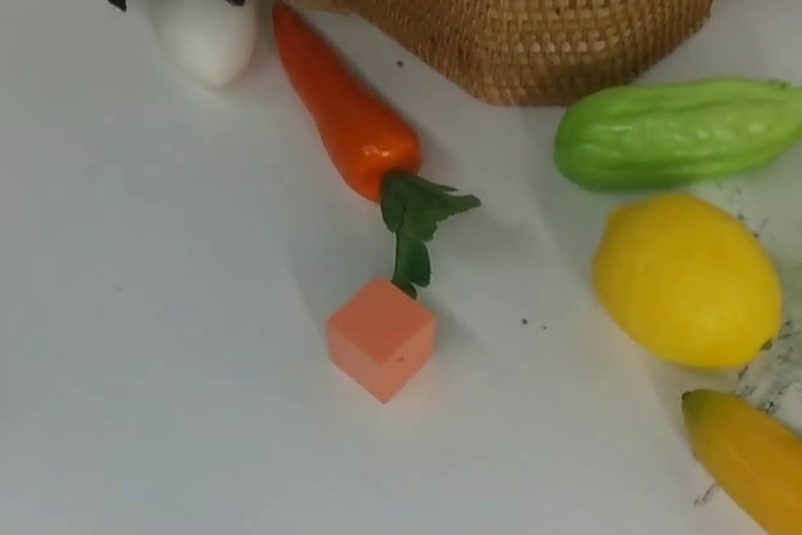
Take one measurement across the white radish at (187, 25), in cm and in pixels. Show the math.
Real span ≈ 5.8 cm
Edge pixels: (150, 14), (255, 46)
Apparent span = sqrt((255 - 150)^2 + (46 - 14)^2) = 110 px
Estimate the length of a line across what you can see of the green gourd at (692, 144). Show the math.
Real span ≈ 4.7 cm
Edge pixels: (688, 82), (696, 182)
Apparent span = sqrt((696 - 688)^2 + (182 - 82)^2) = 100 px
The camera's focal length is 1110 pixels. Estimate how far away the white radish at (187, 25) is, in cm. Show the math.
Distance from the camera = focal length * real span / apparent span = 1110 * 5.8 / 110 = 58.5 cm
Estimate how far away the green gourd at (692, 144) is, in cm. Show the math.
Distance from the camera = focal length * real span / apparent span = 1110 * 4.7 / 100 = 52.2 cm
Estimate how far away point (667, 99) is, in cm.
53.4
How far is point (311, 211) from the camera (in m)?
0.57
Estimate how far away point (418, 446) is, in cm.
50.8
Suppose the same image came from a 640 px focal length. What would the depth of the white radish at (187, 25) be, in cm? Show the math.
Distance from the camera = focal length * real span / apparent span = 640 * 5.8 / 110 = 33.7 cm
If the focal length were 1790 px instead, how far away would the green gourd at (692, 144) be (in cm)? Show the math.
Distance from the camera = focal length * real span / apparent span = 1790 * 4.7 / 100 = 84.1 cm
